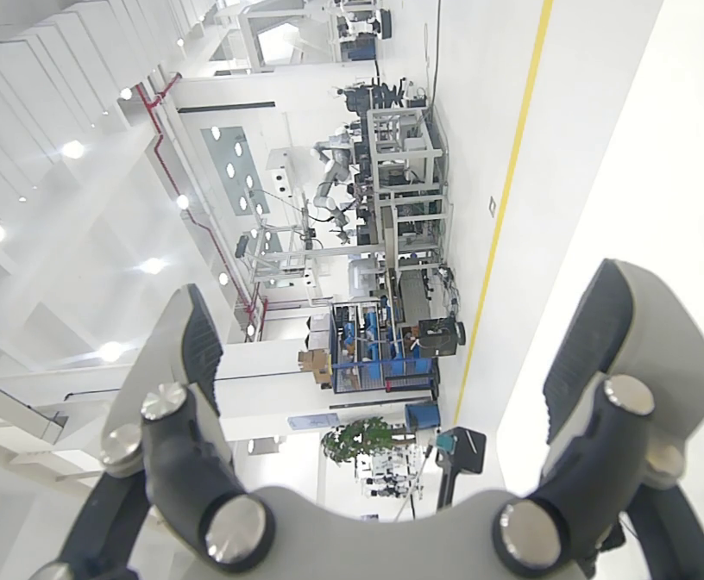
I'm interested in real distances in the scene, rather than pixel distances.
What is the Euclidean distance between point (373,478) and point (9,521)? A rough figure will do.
4.5 metres
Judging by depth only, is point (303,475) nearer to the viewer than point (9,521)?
no
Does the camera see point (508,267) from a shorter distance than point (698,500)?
no
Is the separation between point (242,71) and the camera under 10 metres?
yes
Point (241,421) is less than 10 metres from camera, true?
yes
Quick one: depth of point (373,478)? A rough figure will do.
6.6 metres
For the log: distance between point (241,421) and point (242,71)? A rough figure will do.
5.4 metres
